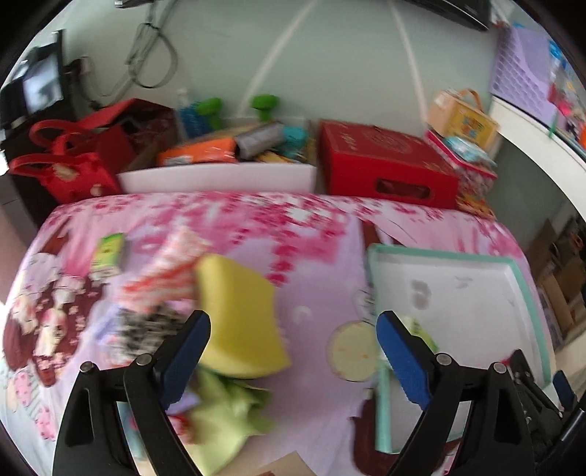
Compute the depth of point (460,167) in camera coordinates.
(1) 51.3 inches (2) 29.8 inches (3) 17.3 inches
3

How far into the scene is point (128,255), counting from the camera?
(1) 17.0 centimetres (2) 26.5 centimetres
2

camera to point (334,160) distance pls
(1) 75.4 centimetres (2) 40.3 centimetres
2

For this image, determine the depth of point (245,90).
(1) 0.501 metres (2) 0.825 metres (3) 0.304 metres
1

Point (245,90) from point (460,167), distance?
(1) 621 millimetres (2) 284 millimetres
1

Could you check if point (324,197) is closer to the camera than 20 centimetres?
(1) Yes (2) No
2

